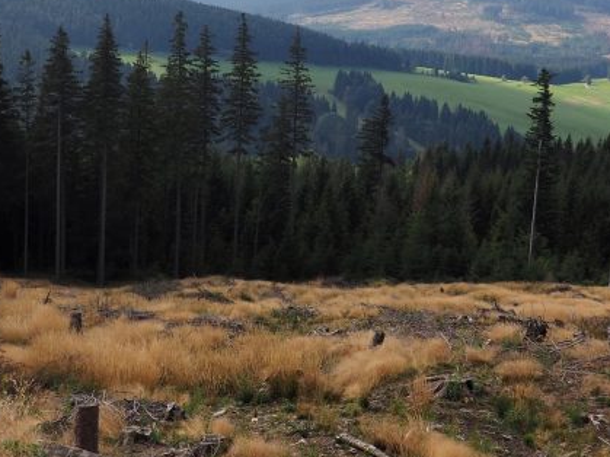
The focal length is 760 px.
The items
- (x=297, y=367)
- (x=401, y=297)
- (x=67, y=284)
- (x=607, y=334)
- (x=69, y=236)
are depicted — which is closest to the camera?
(x=297, y=367)

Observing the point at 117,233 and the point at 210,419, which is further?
the point at 117,233

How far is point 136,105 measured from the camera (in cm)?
4805

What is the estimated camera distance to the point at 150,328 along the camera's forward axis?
17.5 meters

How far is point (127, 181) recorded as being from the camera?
48.6 metres

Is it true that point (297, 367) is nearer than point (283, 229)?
Yes

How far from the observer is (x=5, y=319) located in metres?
18.6

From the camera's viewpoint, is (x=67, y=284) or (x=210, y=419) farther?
(x=67, y=284)

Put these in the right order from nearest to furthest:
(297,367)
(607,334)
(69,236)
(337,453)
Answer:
(337,453), (297,367), (607,334), (69,236)

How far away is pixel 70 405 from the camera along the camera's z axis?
11.5 metres

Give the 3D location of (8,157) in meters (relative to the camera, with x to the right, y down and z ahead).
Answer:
(-18.32, -4.39, 47.29)

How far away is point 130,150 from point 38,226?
10135 mm

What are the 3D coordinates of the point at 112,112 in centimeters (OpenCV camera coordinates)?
(-1128, -682, 4475)

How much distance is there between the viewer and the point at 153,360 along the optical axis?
13.8 meters

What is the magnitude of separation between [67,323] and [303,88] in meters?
43.0

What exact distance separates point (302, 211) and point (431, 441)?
52.9m

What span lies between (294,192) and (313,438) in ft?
185

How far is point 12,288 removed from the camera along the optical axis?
29405 millimetres

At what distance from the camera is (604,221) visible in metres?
65.3

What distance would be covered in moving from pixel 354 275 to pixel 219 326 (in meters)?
33.7

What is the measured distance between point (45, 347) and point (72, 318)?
421cm

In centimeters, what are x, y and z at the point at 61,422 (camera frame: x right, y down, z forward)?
(-329, 263, 1047)

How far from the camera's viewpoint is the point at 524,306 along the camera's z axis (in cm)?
2424
